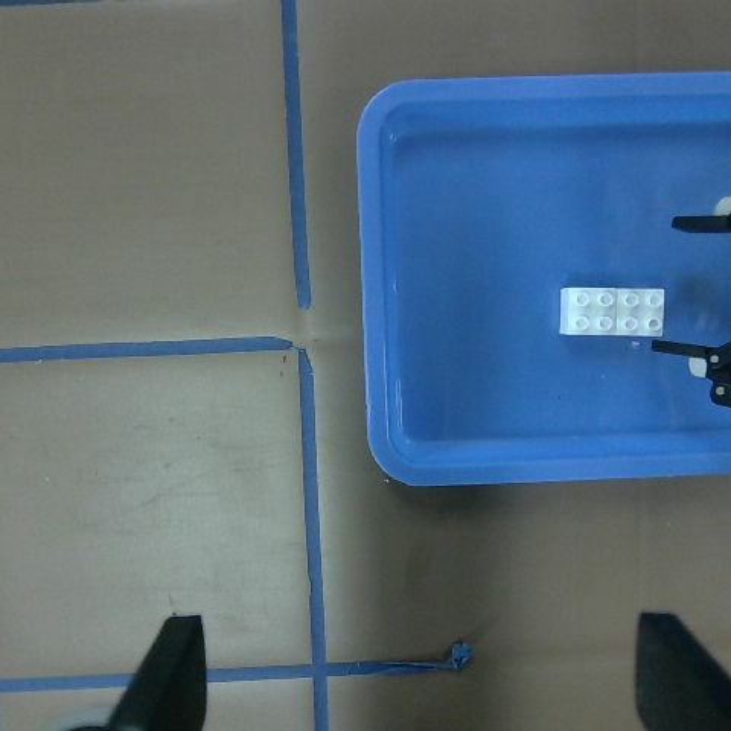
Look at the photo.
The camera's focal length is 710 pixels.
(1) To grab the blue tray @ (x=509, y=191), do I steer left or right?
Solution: right
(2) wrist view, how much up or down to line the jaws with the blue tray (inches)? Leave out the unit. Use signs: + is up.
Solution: +5.6
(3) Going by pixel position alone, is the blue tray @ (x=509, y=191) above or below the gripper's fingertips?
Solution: above
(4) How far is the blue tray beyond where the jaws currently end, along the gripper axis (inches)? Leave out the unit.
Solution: 13.7
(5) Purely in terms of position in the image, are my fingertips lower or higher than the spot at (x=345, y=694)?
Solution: higher
